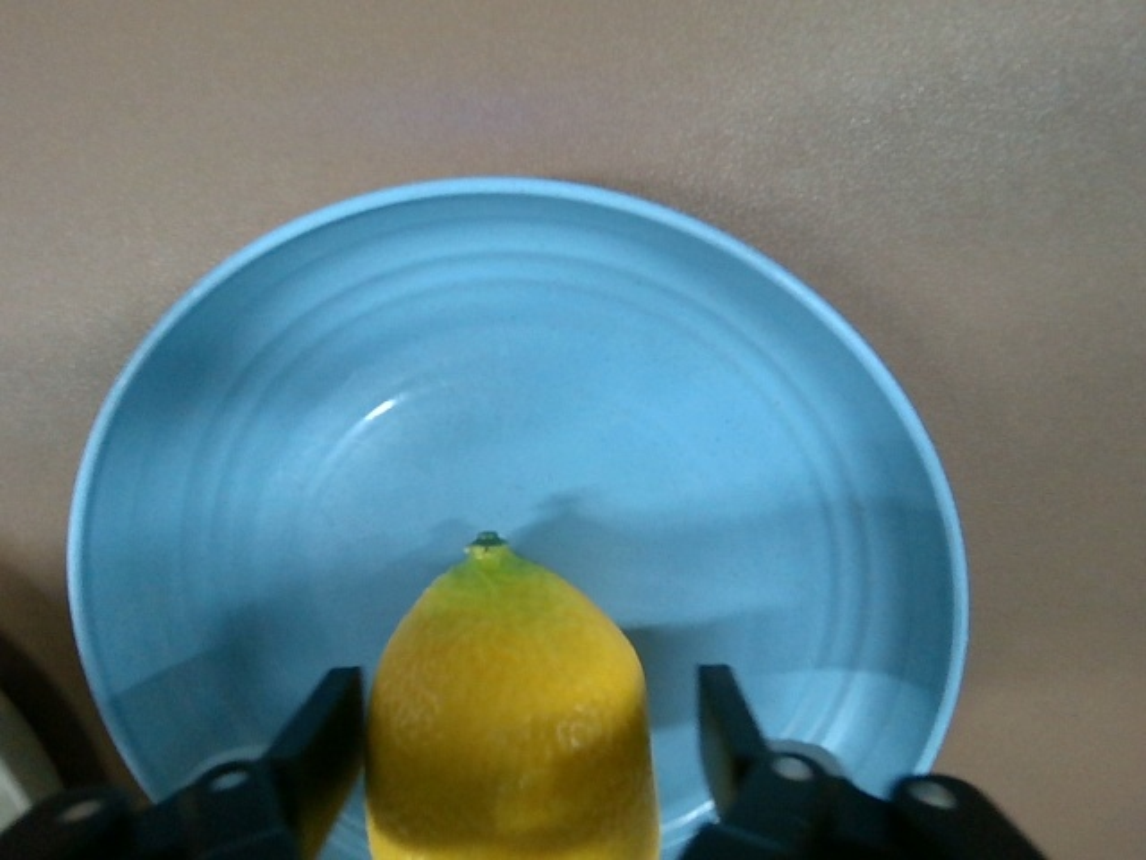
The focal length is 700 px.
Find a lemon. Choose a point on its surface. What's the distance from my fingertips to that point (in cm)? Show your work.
Where the fingertips would meet: at (531, 685), depth ~ 16.4 cm
Lemon: at (507, 721), depth ~ 12.2 cm
Forward = object depth - fingertip depth = 12.2 - 16.4 = -4.2 cm
Right of the fingertips ~ -0.2 cm
Down from the fingertips ~ -0.9 cm
Straight-line distance = sqrt(forward**2 + right**2 + down**2) = sqrt((-4.2)**2 + (-0.2)**2 + (-0.9)**2) = 4.3 cm
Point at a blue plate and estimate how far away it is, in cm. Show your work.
Location: (559, 366)
Edges: (84, 456), (964, 560)
Size in the image = sqrt((964 - 84)**2 + (560 - 456)**2) = 886 px
Actual size ~ 18.3 cm
Depth = focal length * actual size / size in the image = 700 * 18.3 / 886 = 14.5 cm
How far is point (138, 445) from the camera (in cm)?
15.1
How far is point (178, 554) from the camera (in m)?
0.16
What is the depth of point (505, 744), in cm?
12.1
